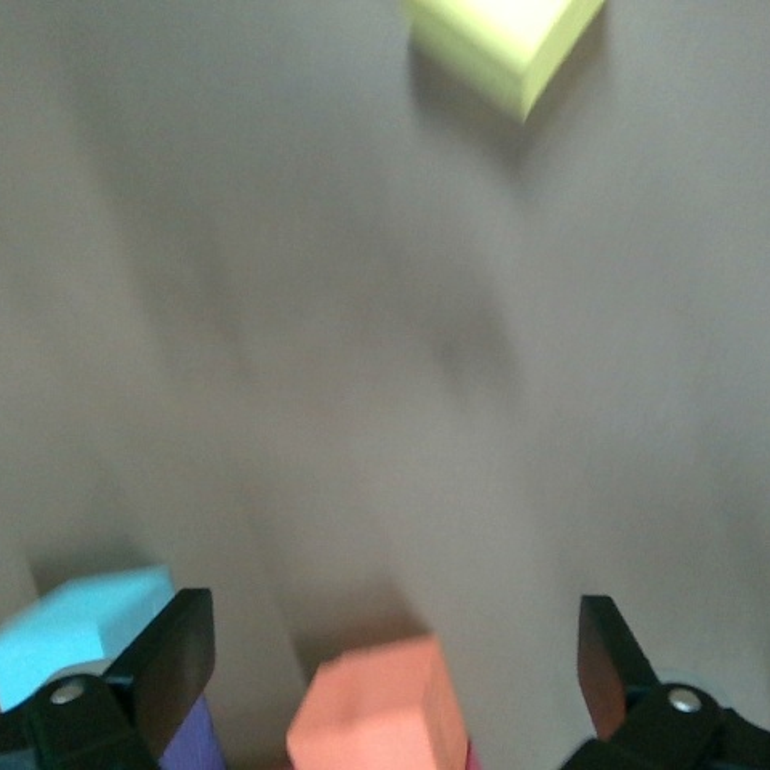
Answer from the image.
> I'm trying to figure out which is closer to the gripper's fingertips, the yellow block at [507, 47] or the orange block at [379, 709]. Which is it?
The orange block.
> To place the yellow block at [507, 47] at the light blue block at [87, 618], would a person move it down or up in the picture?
Down.
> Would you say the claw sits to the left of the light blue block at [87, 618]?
No.
